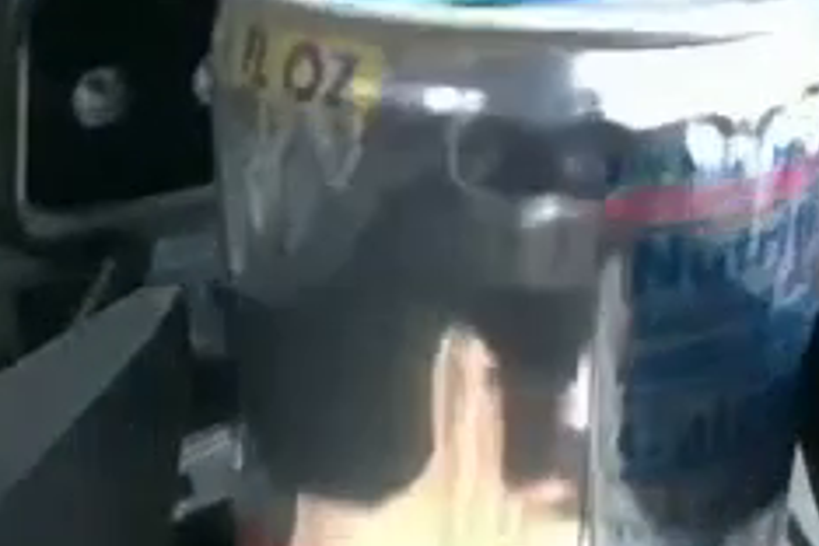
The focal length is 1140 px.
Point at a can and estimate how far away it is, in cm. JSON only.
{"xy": [530, 82], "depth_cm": 7.3}
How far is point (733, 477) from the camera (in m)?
0.086
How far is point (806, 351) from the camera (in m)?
0.100
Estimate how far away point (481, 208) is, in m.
0.075
